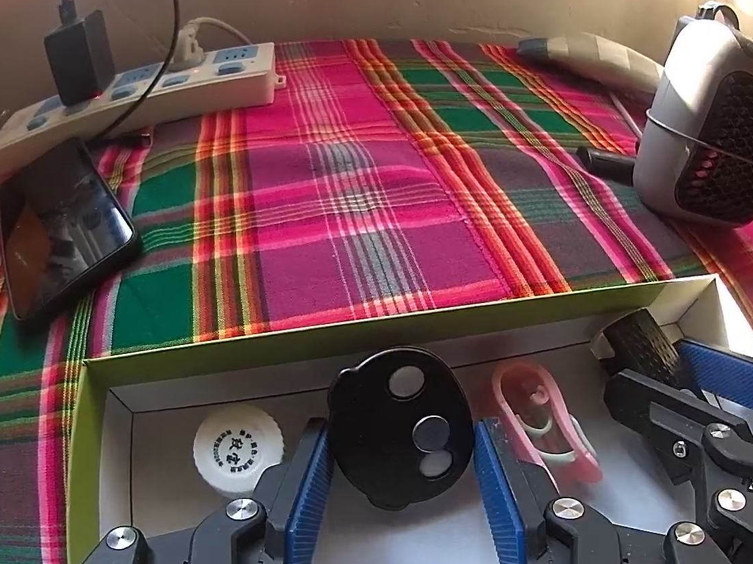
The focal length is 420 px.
Of the white bottle cap at x=238, y=448 and the dark phone at x=62, y=224, the more remote from the camera is the dark phone.
The real width of the black oval key fob at x=399, y=424 is roughly 4.2 cm.
The estimated distance from the pink clip at x=543, y=428 to the white power strip at x=128, y=93 is 31.8 cm.
Between the plaid tablecloth at x=376, y=215 and the black oval key fob at x=399, y=424, the object deeper in the scene is the plaid tablecloth.
